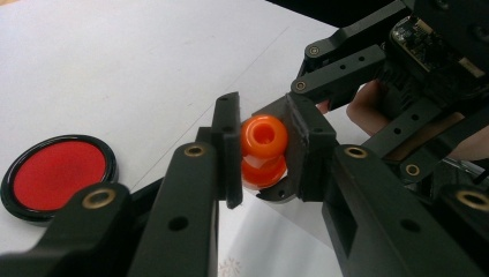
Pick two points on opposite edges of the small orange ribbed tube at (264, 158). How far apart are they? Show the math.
Real size: about 3.3 cm
Edge pixels: (264, 115), (264, 187)
Size in pixels = 187 - 115 = 72 px
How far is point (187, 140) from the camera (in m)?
0.224
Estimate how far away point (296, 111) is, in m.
0.098
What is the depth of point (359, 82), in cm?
13.4
